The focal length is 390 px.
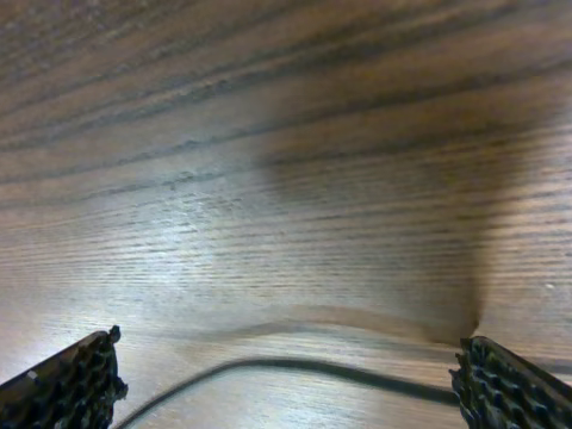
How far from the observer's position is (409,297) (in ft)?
0.33

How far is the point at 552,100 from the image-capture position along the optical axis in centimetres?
6.3

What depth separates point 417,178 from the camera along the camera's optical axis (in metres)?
0.08

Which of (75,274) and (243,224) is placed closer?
(243,224)

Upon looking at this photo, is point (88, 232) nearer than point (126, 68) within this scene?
No

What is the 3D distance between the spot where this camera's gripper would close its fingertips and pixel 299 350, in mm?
41

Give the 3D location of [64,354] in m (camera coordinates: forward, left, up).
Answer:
(0.079, 0.045, -0.029)

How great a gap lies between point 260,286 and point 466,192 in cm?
6.7

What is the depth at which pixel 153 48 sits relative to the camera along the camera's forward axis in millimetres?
84

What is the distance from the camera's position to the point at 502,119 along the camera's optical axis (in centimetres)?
6.7

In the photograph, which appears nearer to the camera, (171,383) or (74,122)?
(74,122)

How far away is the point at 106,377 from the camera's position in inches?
3.63

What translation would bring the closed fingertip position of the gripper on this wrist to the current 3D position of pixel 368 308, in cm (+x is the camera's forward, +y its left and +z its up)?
(1.3, -2.4, 0.9)

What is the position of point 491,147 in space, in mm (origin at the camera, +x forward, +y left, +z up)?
(71, -38, 12)

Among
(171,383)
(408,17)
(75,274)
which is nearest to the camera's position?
(408,17)

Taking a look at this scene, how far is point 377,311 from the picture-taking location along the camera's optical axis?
0.11 m

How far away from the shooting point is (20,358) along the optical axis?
0.27 meters

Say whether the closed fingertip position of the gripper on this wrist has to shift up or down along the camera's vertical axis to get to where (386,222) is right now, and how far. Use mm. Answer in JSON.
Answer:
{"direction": "up", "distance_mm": 33}

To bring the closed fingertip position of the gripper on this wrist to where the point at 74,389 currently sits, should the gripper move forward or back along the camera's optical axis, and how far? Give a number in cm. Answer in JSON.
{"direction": "back", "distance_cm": 1.7}

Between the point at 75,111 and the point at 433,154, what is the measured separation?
0.09 m

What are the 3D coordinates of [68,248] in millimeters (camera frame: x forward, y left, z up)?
(152, 86, -13)

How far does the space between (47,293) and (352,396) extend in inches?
5.90

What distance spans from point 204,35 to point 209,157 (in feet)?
0.10

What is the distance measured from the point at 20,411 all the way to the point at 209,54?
74 millimetres

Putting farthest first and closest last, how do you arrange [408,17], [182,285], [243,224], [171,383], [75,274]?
1. [171,383]
2. [75,274]
3. [182,285]
4. [243,224]
5. [408,17]

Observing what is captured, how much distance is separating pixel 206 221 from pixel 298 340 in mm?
52

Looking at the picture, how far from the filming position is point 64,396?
0.247ft
